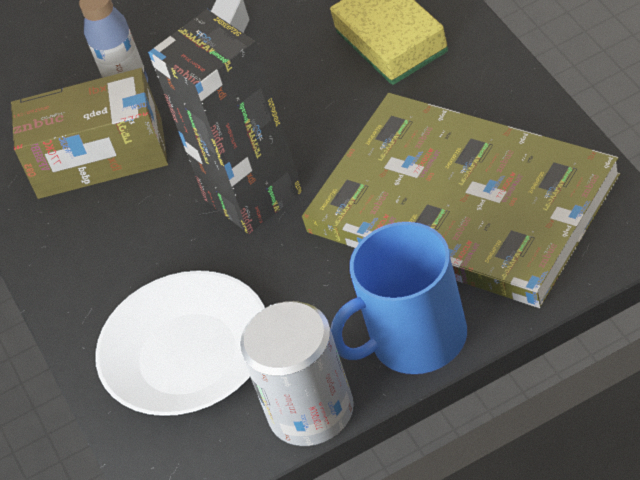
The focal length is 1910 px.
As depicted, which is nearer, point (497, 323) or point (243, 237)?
point (497, 323)

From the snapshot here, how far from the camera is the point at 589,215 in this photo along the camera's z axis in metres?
1.688

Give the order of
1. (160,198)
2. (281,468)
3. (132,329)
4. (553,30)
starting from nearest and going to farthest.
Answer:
(281,468) → (132,329) → (160,198) → (553,30)

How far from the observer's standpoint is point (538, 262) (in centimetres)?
164.5

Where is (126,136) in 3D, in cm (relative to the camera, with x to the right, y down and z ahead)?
(-18.3, -9.8, 180.5)

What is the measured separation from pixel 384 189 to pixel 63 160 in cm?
31.4

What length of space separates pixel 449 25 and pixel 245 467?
0.530 meters

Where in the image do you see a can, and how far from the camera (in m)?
(297, 373), 1.519 m

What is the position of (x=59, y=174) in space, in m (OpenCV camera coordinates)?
(-0.249, -0.063, 1.828)

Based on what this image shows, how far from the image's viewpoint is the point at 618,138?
298.8 cm

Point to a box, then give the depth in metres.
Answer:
(227,119), 1.664 metres

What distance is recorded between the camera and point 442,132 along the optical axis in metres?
1.765

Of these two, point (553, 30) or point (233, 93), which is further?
point (553, 30)

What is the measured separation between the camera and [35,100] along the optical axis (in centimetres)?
183.1

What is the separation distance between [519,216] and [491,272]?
0.065 meters

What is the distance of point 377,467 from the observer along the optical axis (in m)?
2.687

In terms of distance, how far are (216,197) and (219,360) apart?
175mm

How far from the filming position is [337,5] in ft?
6.193

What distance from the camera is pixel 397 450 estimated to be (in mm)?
2699
